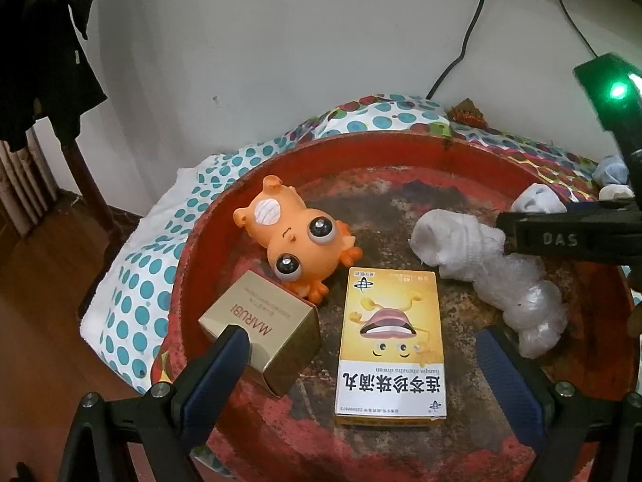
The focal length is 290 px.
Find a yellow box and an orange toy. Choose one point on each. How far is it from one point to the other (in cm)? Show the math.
Yellow box: pixel (391, 367), depth ≈ 12.5 cm
Orange toy: pixel (305, 244), depth ≈ 16.5 cm
Difference in the image plane ≈ 7.3 cm
Depth difference = 16.5 − 12.5 = 4.0 cm
Total distance = √(difference in the image plane² + depth difference²) = √(7.3² + 4.0²) = 8.3 cm
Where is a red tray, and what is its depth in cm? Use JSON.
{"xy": [446, 480], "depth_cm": 10.8}
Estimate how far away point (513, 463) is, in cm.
11.0
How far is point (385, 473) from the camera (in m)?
0.112
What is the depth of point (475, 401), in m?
0.139
